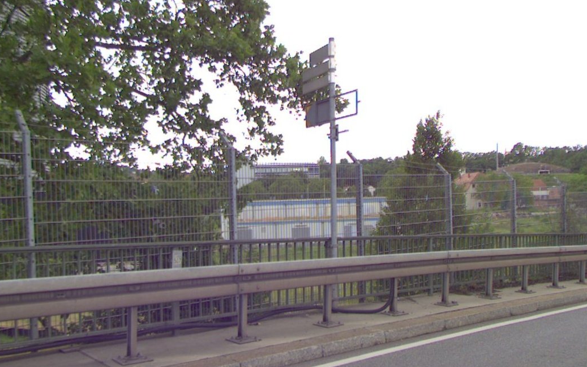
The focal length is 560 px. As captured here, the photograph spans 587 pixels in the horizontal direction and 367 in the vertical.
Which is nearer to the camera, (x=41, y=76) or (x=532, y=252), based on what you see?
(x=41, y=76)

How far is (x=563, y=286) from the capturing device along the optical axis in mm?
11129

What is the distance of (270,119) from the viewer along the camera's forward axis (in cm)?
992

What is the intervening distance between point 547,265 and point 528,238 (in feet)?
2.72

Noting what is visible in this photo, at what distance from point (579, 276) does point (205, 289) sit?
10.5m

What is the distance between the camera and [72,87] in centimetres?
760

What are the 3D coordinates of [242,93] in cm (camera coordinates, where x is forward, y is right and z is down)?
(1230, -112, -188)

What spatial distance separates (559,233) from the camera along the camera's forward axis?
42.5 feet

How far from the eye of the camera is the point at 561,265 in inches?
449

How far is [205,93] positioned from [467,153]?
7.31m

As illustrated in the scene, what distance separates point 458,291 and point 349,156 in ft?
10.8

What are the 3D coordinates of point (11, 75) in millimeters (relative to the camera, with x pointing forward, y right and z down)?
(7137, -3666, -1353)

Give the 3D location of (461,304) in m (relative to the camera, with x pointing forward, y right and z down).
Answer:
(8.43, 2.48, 1.74)

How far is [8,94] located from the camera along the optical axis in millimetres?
7339

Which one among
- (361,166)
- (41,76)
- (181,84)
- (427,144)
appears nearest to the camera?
(41,76)

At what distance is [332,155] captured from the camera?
7.70 m

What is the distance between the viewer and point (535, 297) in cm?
953

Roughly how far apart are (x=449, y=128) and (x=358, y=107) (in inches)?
295

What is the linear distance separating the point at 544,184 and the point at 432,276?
5.18m

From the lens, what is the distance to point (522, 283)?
1119 cm

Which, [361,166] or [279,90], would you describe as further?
[279,90]

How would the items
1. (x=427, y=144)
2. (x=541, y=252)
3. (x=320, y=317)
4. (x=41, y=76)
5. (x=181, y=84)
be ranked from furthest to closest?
(x=320, y=317), (x=427, y=144), (x=541, y=252), (x=181, y=84), (x=41, y=76)
